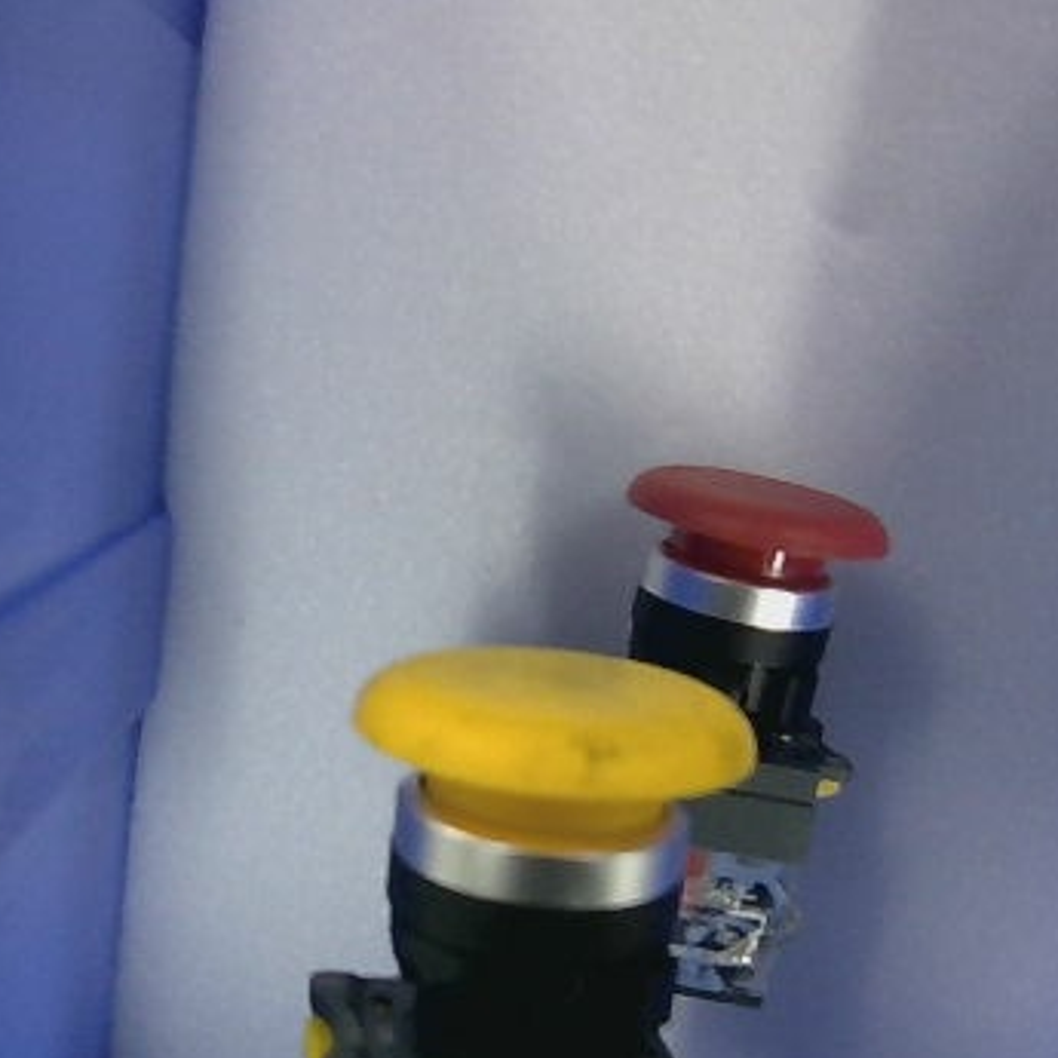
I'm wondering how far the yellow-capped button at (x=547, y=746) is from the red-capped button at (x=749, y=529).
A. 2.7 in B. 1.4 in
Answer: A
